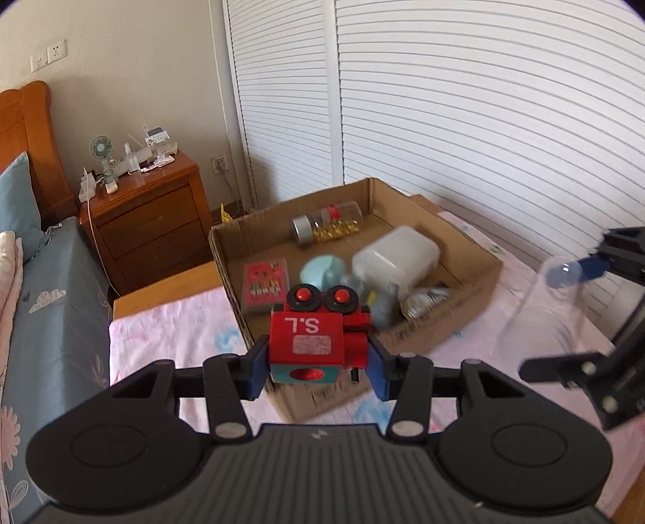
the spot at pixel (282, 225) camera range: 42 centimeters
the spot at pixel (220, 58) depth: 109 centimeters
straight-line distance the spot at pixel (282, 225) to the spot at pixel (413, 190): 39 centimeters
depth to the spot at pixel (284, 127): 102 centimeters
depth reading for the spot at pixel (239, 269): 39 centimeters
